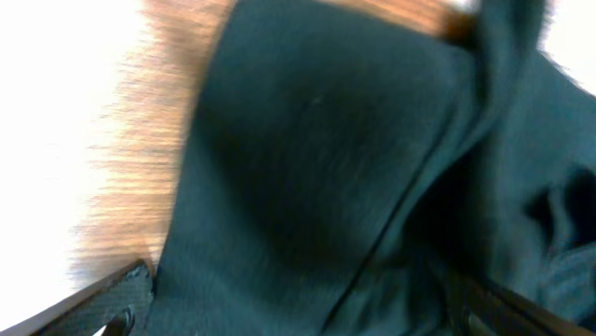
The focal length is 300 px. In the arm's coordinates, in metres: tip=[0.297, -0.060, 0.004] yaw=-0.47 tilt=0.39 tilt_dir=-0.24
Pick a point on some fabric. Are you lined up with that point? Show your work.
Fabric: at (389, 146)
Going straight down, the gripper lands at: (289, 266)
Error right in the picture ≈ 0.035 m
Error up in the picture ≈ 0.038 m
Picture right, in the arm's axes = (cos(yaw), sin(yaw)) = (cos(-0.47), sin(-0.47)) = (0.892, -0.453)
Picture up, in the arm's axes = (-sin(yaw), cos(yaw)) = (0.453, 0.892)
Move = error right · picture right + error up · picture up = 0.035 · (0.892, -0.453) + 0.038 · (0.453, 0.892) = (0.048, 0.018) m
New position = tip + move = (0.297, -0.060) + (0.048, 0.018) = (0.345, -0.042) m
Length of the move = √(0.048² + 0.018²) = 0.051 m
Lined up (within 0.02 m)? 0.051 ≥ 0.02, so no
